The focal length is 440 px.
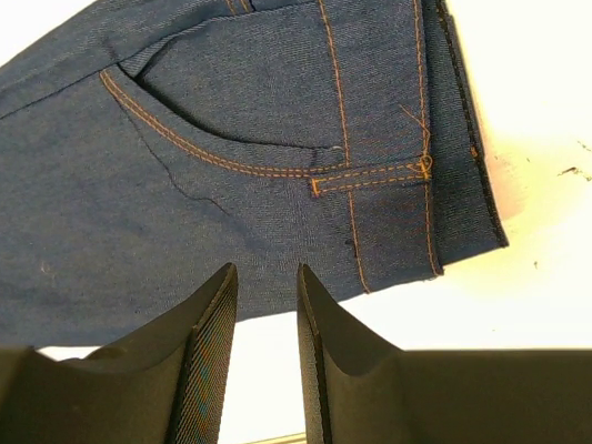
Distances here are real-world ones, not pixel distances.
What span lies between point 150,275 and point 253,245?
8.9 centimetres

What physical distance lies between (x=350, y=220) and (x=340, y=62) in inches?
3.05

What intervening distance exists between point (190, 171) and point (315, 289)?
158mm

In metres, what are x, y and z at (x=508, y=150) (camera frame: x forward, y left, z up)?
(0.218, -0.105, 0.036)

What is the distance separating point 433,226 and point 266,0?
0.427ft

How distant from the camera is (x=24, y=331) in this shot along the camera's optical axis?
0.37 meters

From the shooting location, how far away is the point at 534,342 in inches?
10.39

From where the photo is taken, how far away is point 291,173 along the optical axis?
9.10 inches

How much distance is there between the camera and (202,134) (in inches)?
9.35

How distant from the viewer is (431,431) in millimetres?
30

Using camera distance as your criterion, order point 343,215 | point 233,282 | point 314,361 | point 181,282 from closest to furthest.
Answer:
point 314,361 → point 233,282 → point 343,215 → point 181,282

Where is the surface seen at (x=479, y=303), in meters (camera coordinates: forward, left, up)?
(0.262, -0.110, -0.049)

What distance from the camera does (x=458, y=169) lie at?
0.21 meters

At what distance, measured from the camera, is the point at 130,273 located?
0.31 metres

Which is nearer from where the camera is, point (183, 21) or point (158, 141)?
point (183, 21)

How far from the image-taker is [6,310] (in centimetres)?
37.1

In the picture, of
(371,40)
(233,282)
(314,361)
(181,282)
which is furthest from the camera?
(181,282)

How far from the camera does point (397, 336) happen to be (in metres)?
0.29

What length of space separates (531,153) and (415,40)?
3.30 inches

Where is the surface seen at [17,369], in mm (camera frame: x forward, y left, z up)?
(33, 22, -12)

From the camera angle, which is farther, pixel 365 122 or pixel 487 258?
pixel 487 258

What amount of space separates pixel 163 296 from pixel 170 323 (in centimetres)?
22.2

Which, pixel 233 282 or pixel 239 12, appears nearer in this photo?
pixel 233 282
